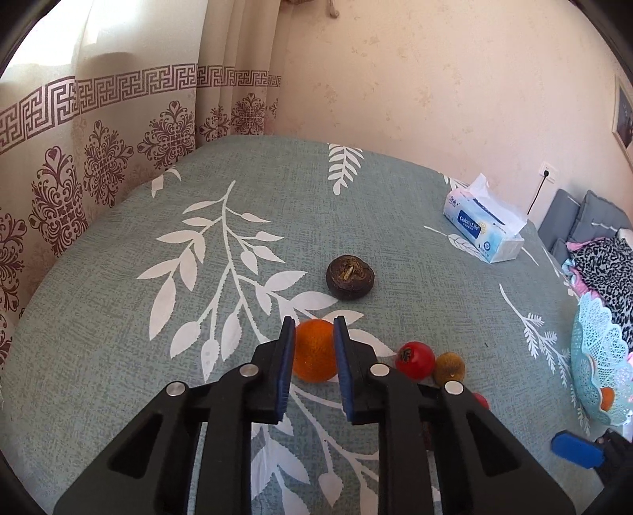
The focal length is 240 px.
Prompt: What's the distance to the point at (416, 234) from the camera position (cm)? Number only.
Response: 28

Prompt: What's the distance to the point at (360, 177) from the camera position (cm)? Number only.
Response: 37

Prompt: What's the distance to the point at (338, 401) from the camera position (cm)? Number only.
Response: 13

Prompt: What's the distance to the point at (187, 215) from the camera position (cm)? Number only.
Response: 23

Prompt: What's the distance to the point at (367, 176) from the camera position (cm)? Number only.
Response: 37

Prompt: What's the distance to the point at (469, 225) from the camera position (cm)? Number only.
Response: 30

